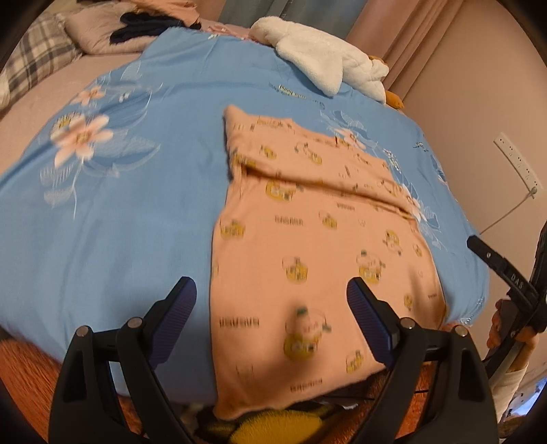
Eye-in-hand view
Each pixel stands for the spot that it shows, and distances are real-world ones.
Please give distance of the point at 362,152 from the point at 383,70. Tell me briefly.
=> Somewhere around 55.1 centimetres.
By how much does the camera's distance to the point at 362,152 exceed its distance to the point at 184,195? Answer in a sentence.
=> My estimate is 20.6 centimetres.
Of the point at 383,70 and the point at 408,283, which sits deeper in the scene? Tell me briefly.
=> the point at 383,70
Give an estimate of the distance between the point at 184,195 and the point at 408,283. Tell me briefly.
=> Roughly 29.6 centimetres in a straight line.
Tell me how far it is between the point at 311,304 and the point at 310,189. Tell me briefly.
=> Somewhere around 14.5 centimetres.
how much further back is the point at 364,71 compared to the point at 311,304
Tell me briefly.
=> Roughly 39.3 centimetres.
